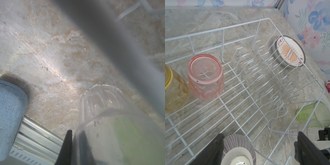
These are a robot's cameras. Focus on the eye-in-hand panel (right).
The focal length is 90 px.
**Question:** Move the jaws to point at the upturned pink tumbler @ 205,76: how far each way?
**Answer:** 103 millimeters to the left, then 16 millimeters up

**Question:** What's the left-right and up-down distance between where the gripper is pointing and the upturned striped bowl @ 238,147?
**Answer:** 40 millimeters to the left, then 108 millimeters down

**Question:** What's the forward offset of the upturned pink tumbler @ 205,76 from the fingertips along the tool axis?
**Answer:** 114 millimeters

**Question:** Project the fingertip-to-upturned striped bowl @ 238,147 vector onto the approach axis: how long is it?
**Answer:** 57 millimeters

